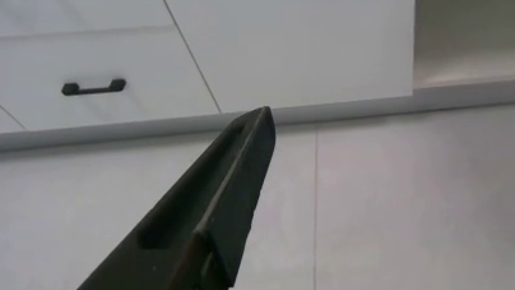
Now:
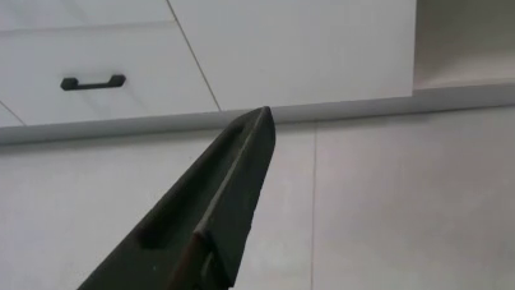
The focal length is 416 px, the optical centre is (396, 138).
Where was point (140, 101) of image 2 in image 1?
[141, 105]
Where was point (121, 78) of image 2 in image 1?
[122, 82]
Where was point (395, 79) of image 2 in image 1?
[394, 79]
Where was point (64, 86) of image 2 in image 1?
[65, 91]
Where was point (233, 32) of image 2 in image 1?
[233, 34]
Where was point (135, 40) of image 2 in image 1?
[135, 44]
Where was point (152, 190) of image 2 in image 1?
[154, 194]
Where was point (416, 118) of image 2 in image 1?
[416, 117]
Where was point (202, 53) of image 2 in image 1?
[201, 55]
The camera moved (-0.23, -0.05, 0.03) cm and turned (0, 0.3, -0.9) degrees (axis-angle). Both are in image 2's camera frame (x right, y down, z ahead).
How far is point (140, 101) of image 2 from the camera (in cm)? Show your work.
Same point in image 1: (141, 105)
Lens distortion: small
With the camera's turn undone = (141, 105) rotated by (0, -0.3, 0.9) degrees = (139, 101)
Disparity in x = 139 - 140 = -1 px, too small to triangulate
Depth ≈ 75.9 cm
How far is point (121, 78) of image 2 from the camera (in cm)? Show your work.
Same point in image 1: (122, 82)
Lens distortion: small
With the camera's turn undone = (122, 82) rotated by (0, -0.3, 0.9) degrees = (120, 77)
Disparity in x = 120 - 121 = -1 px, too small to triangulate
Depth ≈ 70.6 cm
